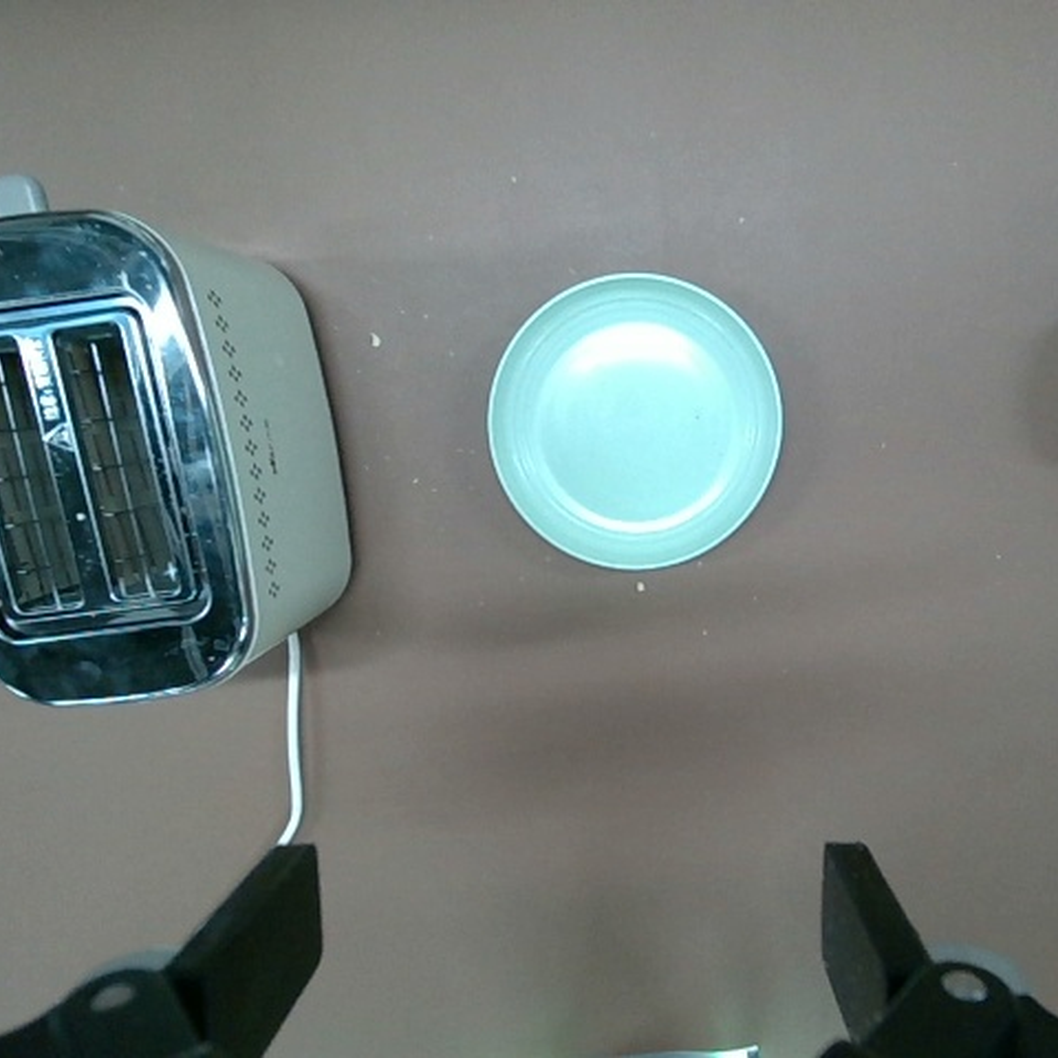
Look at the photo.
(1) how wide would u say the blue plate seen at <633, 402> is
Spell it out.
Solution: twenty centimetres
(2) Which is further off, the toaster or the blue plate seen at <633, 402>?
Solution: the blue plate
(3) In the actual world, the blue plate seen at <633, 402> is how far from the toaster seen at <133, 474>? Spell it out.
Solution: thirty-one centimetres
